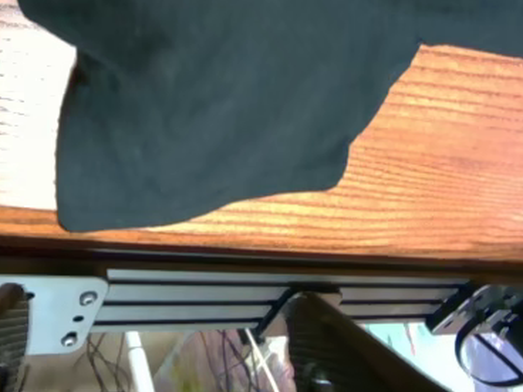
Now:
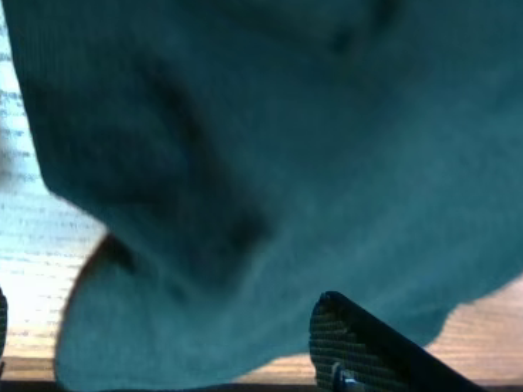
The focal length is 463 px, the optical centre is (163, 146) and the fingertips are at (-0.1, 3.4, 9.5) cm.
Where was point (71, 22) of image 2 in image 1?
out of view
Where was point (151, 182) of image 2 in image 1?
out of view
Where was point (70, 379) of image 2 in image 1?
[70, 217]
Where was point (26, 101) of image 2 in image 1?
out of view
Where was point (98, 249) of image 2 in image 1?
[69, 83]
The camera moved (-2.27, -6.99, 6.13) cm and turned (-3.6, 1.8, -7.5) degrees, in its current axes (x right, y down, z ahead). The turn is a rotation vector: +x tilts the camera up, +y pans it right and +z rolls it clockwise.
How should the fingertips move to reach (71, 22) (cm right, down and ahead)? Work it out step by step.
Match in image 1: out of view, so can't triangulate
Depth ≈ 8.0 cm
Right of the camera = (x - centre x) * depth / focal length = (71 - 163) * 8.0 / 463 = -1.6 cm
Down from the camera = (y - centre y) * depth / focal length = (22 - 146) * 8.0 / 463 = -2.1 cm
Offset = (right, down, depth) - fingertips = (-1.6, -2.1, 8.0) - (-0.1, 3.4, 9.5) = (-1.5, -5.5, -1.5) cm
Between the fingers? no
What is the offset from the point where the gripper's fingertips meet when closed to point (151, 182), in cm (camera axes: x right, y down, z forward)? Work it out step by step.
Match in image 1: out of view, so can't triangulate
Depth ≈ 10.7 cm
Right of the camera = (x - centre x) * depth / focal length = (151 - 163) * 10.7 / 463 = -0.3 cm
Down from the camera = (y - centre y) * depth / focal length = (182 - 146) * 10.7 / 463 = 0.8 cm
Offset = (right, down, depth) - fingertips = (-0.3, 0.8, 10.7) - (-0.1, 3.4, 9.5) = (-0.2, -2.6, 1.2) cm
Between the fingers? no
